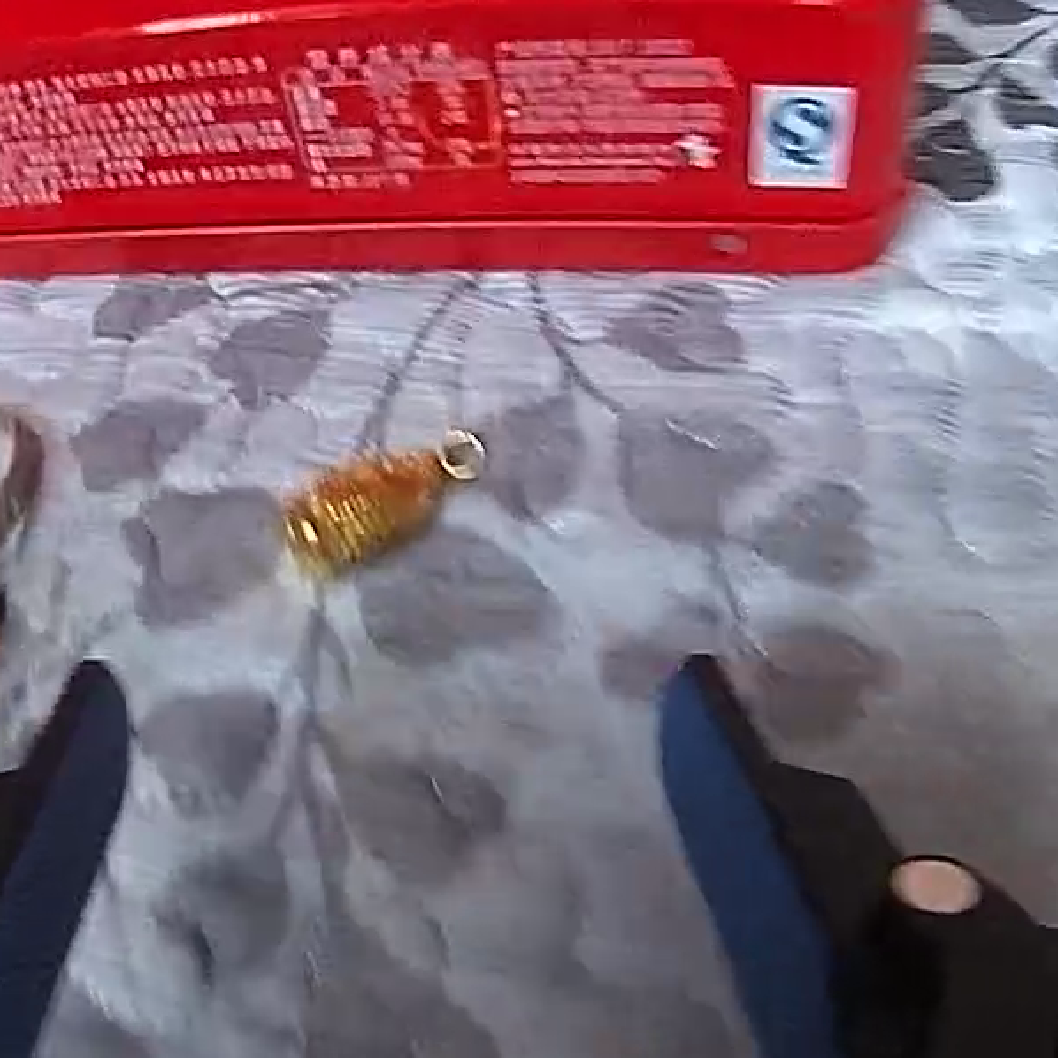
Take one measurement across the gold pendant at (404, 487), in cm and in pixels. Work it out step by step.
True span ≈ 3.4 cm
Edges: (287, 546), (483, 448)
Apparent span = √((483 - 287)² + (546 - 448)²) = 219 px
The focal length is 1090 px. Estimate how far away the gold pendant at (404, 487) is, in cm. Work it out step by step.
Depth = focal length × true span / apparent span = 1090 × 3.4 / 219 = 16.9 cm
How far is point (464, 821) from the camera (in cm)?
13.1
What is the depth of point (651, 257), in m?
0.186
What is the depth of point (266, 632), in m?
0.155
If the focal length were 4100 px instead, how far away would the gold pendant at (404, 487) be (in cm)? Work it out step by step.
Depth = focal length × true span / apparent span = 4100 × 3.4 / 219 = 63.7 cm
